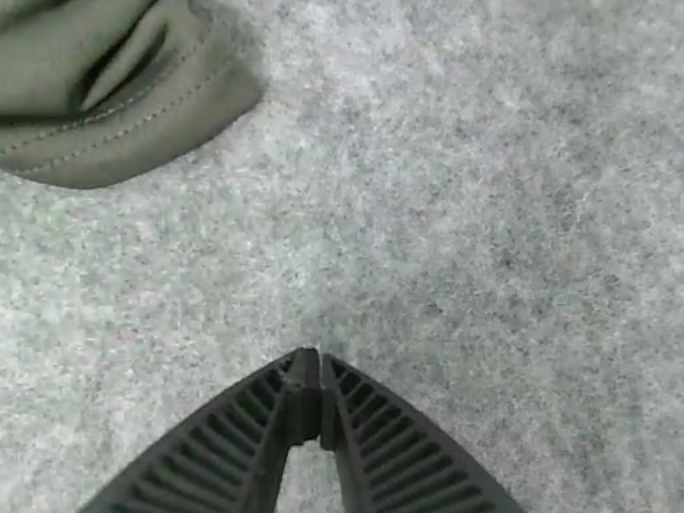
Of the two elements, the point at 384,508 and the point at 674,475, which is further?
the point at 674,475

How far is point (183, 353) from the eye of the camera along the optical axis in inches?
5.49

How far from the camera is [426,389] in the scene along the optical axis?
13.5cm

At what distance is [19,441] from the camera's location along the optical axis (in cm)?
14.0

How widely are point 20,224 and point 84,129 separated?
2.8 cm

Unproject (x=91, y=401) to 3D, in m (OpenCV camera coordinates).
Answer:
(-0.058, 0.033, 0.140)

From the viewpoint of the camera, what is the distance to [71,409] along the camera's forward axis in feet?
0.458

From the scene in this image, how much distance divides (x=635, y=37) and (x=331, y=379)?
0.350 feet

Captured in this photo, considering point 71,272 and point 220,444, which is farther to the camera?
point 71,272

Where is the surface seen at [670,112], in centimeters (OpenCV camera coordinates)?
(7.6, -3.4, 13.9)

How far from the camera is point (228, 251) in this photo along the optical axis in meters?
0.142

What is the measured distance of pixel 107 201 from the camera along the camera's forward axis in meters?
0.145

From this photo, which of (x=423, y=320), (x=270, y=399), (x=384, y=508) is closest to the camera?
(x=384, y=508)

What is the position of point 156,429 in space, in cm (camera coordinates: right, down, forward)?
(-4.2, 4.0, 13.8)

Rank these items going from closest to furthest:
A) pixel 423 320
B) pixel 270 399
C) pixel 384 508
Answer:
pixel 384 508 < pixel 270 399 < pixel 423 320

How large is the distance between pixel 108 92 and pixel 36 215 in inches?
1.34

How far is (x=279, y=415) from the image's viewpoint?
0.108 m

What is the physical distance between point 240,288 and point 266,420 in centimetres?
4.0

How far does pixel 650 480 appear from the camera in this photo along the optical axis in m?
0.129

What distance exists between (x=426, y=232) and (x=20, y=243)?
3.76 inches

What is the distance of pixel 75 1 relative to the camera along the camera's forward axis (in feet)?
0.466

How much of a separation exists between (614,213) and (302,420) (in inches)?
3.31

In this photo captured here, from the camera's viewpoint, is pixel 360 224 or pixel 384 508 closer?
pixel 384 508
